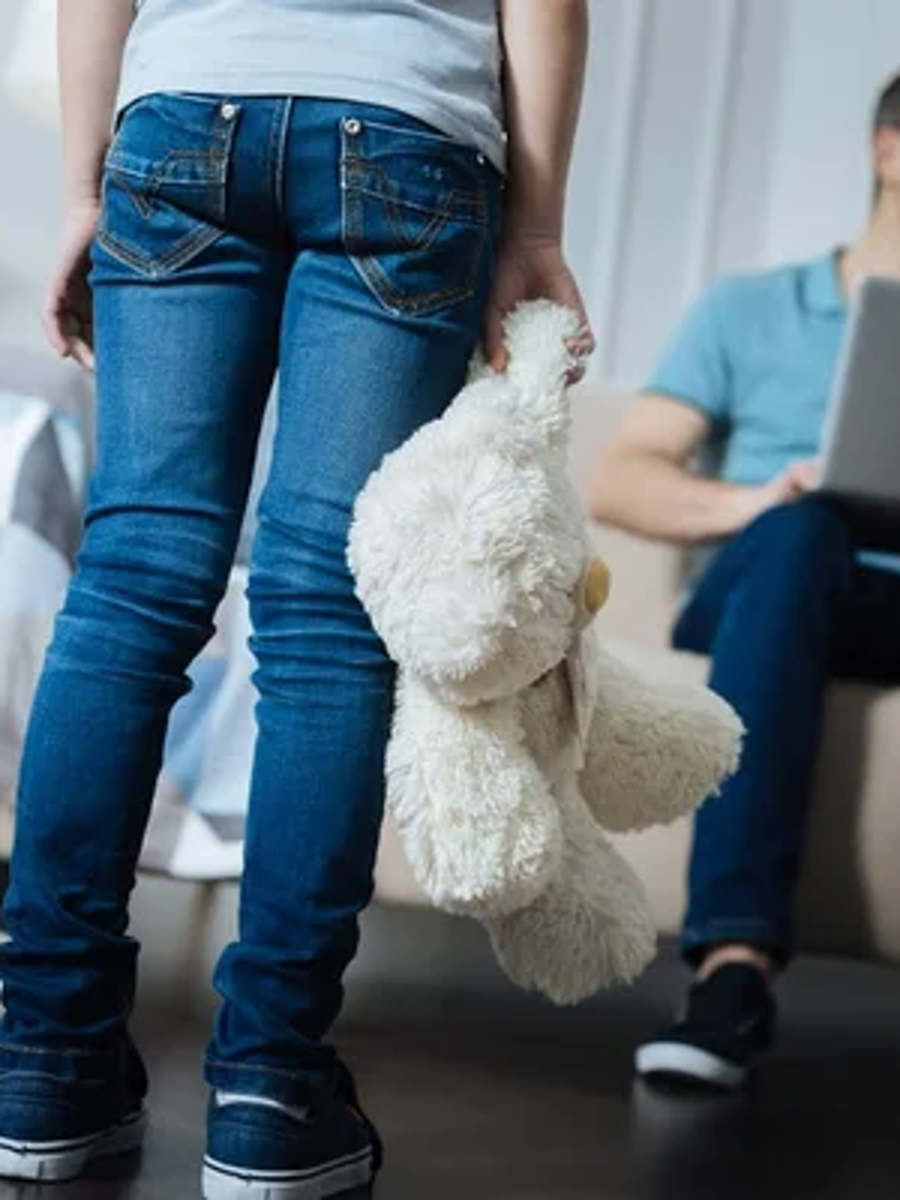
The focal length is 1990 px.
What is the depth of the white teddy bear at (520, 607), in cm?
96.5
